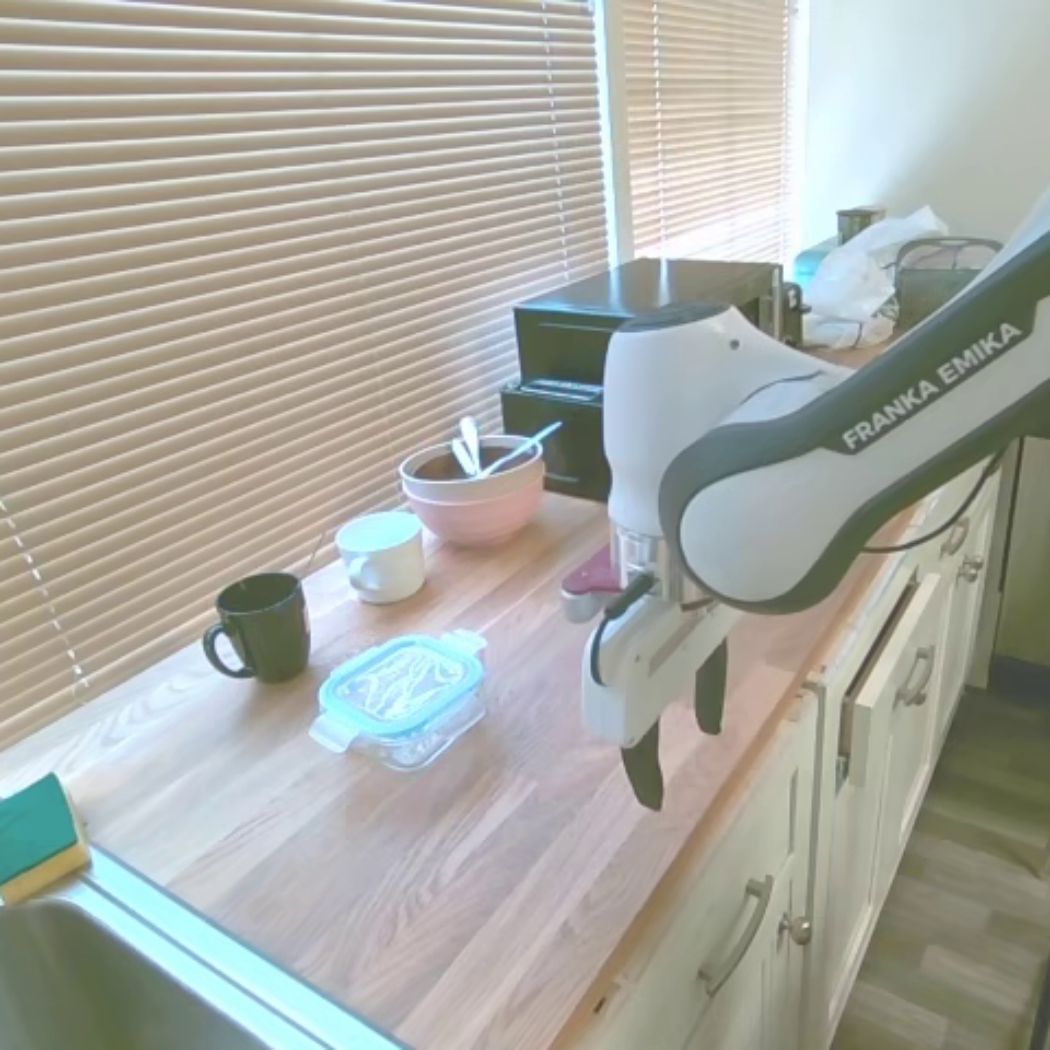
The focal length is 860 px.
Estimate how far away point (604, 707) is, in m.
0.535
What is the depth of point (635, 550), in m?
0.544
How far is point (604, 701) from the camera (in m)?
0.533
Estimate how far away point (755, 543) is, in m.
0.402
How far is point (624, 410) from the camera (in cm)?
50.7
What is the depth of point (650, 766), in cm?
60.3
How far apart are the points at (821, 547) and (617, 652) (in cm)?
16.9
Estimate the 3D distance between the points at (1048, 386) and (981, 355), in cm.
2.9
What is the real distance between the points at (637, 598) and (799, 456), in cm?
18.0
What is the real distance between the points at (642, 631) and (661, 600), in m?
0.036
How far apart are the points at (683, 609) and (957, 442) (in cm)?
24.3
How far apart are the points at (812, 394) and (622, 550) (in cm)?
16.3
